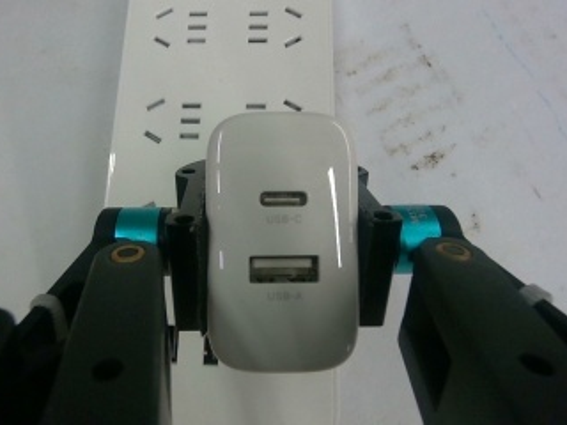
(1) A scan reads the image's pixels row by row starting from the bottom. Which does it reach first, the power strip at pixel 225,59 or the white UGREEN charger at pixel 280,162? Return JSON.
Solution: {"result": "the white UGREEN charger"}
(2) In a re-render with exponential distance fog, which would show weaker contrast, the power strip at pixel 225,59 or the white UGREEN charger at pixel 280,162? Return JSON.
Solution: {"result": "the power strip"}
